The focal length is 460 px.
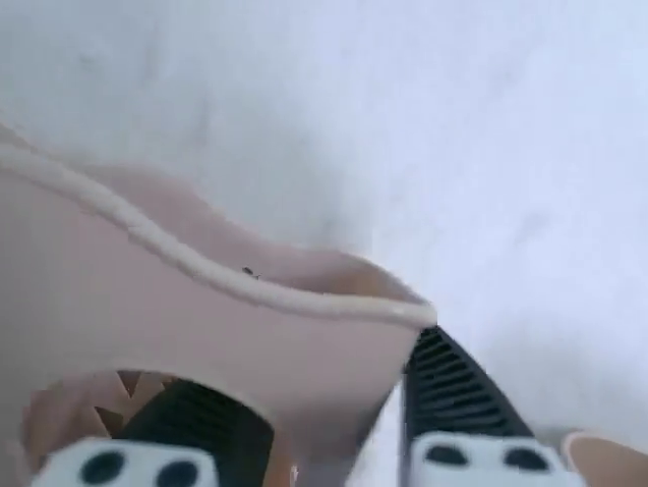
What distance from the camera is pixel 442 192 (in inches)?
6.77

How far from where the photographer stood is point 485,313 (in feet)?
0.591

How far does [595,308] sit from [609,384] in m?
0.034

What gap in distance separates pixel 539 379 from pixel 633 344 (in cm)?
4.1

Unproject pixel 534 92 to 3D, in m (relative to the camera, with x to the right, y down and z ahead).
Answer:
(0.076, -0.054, 0.168)

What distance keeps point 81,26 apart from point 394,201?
0.121 m

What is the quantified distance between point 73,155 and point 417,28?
0.412 ft

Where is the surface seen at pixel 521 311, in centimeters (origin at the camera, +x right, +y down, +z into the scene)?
(7.7, 2.6, 18.1)

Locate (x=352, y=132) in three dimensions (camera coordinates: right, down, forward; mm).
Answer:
(10, -39, 164)

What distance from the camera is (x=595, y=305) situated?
18.4 cm

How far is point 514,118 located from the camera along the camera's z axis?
169mm

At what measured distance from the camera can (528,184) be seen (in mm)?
173

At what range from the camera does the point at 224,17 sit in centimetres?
15.3

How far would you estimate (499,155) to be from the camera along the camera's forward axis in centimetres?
17.1

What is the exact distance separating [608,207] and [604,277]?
0.027 m

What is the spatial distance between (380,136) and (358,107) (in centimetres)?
1.3

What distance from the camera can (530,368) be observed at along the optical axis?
0.610ft

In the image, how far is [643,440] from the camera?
0.196 m
